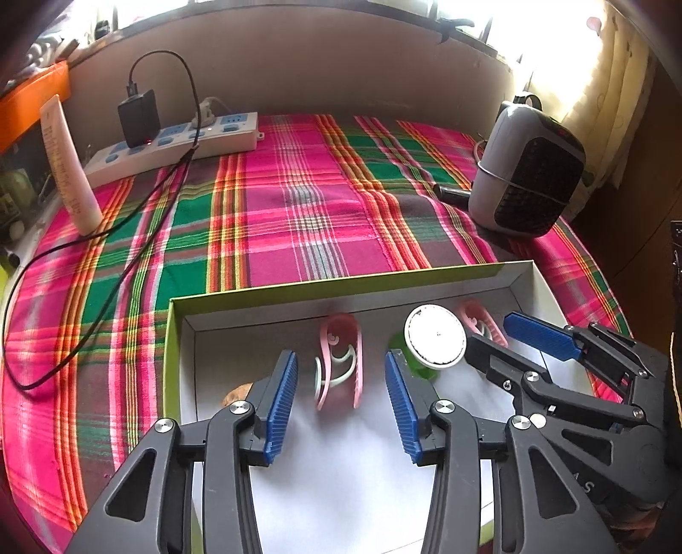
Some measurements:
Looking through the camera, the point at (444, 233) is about 218 mm away.
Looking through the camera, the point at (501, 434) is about 64 mm away.
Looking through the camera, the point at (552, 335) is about 121 mm away.
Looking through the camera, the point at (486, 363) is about 121 mm away.
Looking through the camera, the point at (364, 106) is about 392 mm away.
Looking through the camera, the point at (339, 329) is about 134 mm away.
